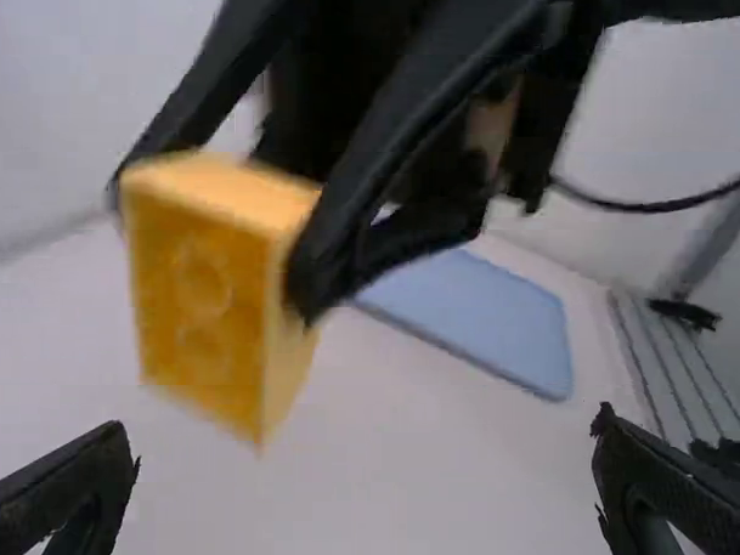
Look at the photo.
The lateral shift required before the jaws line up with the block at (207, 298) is 2.5 cm left.
